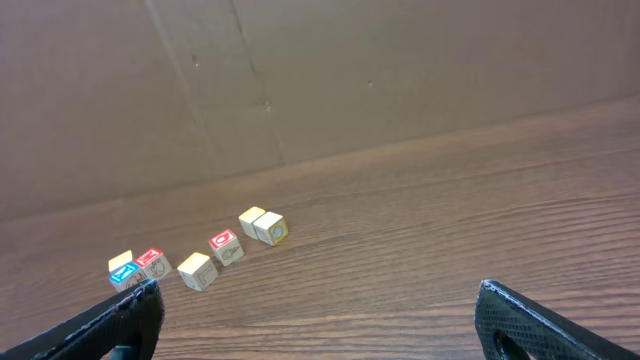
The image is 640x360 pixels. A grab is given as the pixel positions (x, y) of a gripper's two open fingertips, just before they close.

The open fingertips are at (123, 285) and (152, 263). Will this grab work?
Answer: No

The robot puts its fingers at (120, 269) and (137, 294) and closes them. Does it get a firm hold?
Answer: Yes

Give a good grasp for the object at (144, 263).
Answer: [[107, 296], [170, 254]]

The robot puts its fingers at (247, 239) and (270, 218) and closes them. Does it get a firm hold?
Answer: Yes

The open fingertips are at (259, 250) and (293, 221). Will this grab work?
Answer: Yes

